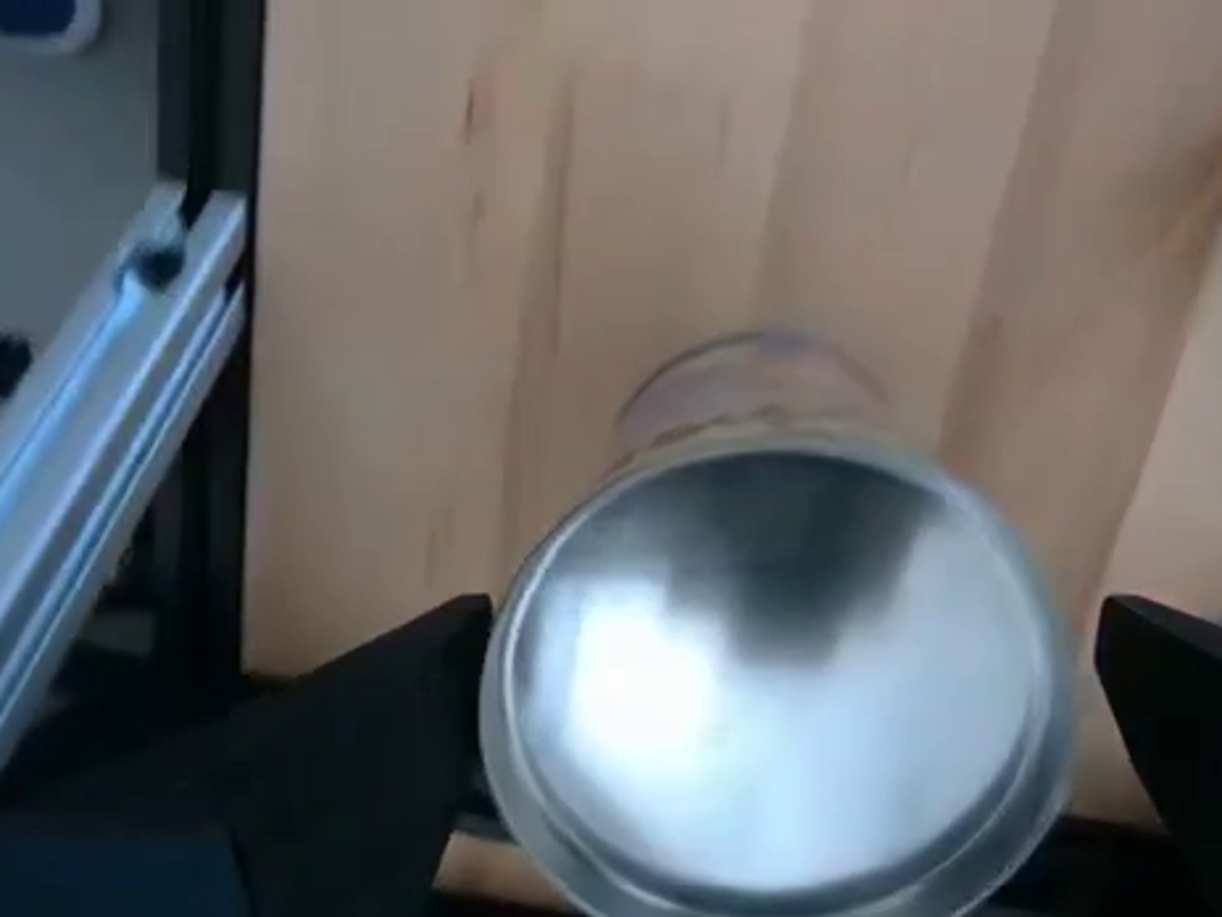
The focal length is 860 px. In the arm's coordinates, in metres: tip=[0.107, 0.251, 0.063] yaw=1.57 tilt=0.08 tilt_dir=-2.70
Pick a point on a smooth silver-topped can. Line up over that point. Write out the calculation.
Smooth silver-topped can: at (772, 691)
Going straight down, the gripper lands at: (811, 626)
Offset right in the picture ≈ -0.005 m
Offset up in the picture ≈ -0.004 m
Picture right, in the arm's axes = (cos(yaw), sin(yaw)) = (cos(1.57), sin(1.57)) = (0.001, 1.000)
Picture up, in the arm's axes = (-sin(yaw), cos(yaw)) = (-1.000, 0.001)
Move = offset right × picture right + offset up × picture up = -0.005 × (0.001, 1.000) + (-0.004) × (-1.000, 0.001) = (0.004, -0.005) m
Goal = tip + move = (0.107, 0.251) + (0.004, -0.005) = (0.111, 0.246) m
Length of the move = √(0.004² + (-0.005)²) = 0.006 m
Lined up already (within 0.02 m)? 0.006 < 0.02, so yes
